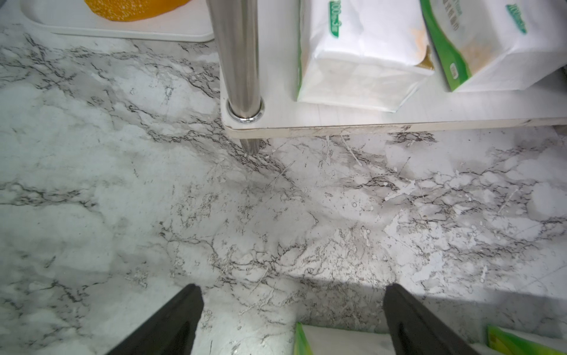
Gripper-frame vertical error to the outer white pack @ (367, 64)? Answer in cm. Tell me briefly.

It's 9.3 cm up in the gripper's frame.

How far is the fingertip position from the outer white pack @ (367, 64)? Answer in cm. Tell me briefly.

Around 13.6 cm to the outer white pack @ (367, 64).

